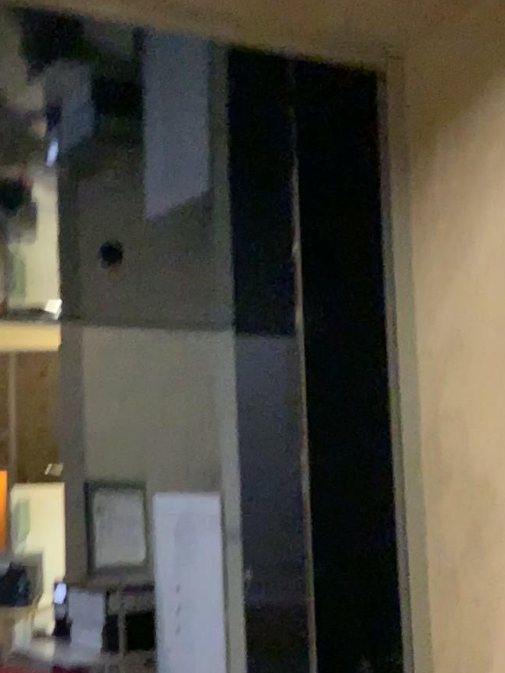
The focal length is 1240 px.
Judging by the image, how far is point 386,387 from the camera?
2.53 m

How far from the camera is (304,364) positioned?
2808 millimetres

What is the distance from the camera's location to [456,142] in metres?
2.48

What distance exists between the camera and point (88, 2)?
7.36 ft

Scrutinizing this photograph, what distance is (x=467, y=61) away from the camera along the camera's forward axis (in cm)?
247

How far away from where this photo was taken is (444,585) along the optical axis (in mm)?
2439
